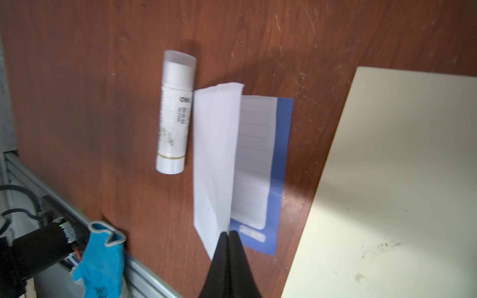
Reading the image line by line, starting at the top like a page of text, which of the letter at pixel (255, 165) or the glue stick at pixel (175, 113) comes earlier? Answer in JSON.
Answer:
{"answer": "the glue stick"}
If someone named the wrong side of the glue stick at pixel (175, 113) for the letter at pixel (255, 165) from the camera's view, which side would the error say: left or right? Answer in JSON.
Answer:
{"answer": "left"}
Is it accurate to tell a viewer of this photo that the glue stick at pixel (175, 113) sits on the left side of the letter at pixel (255, 165)? Answer in JSON.
Answer:
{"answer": "yes"}
